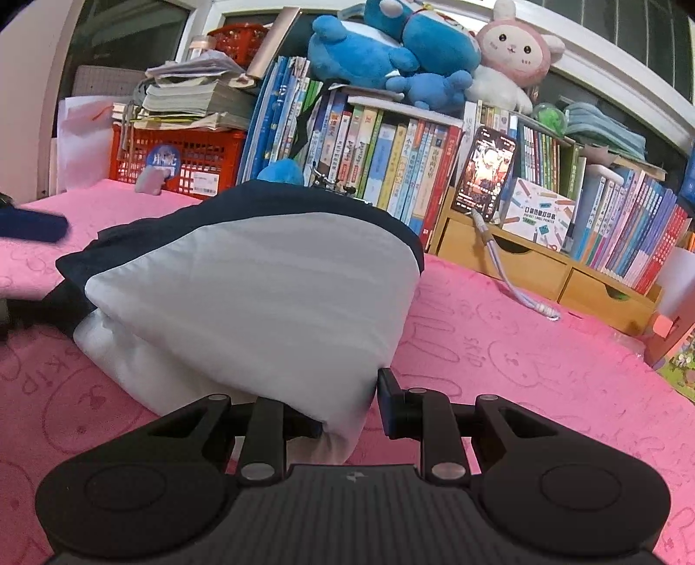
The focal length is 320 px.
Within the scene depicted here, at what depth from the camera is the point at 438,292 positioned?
39.6cm

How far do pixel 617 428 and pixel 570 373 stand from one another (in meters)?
0.089

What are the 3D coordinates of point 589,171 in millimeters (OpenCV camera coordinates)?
(425, -233, 439)

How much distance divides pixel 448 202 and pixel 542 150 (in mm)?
222

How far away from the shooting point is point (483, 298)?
0.422 m

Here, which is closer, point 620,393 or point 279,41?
point 620,393

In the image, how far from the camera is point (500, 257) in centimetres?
48.9

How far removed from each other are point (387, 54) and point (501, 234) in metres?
0.361

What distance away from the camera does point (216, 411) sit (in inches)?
3.05

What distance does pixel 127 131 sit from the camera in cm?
47.8

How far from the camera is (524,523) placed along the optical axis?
0.129 feet

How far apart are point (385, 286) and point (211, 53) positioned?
0.511m

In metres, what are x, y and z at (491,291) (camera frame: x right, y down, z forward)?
(0.208, -0.014, 0.462)

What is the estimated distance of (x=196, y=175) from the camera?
1.714 feet

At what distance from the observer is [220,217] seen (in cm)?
22.8

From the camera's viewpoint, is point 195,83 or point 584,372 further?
point 195,83

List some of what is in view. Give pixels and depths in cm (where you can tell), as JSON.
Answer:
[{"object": "folded garment", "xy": [261, 296]}, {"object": "red crate", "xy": [183, 161], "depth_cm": 51.7}, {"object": "propped phone", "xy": [484, 174], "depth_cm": 49.1}, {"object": "pink cloth", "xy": [521, 357], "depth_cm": 30.4}]

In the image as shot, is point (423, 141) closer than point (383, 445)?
No
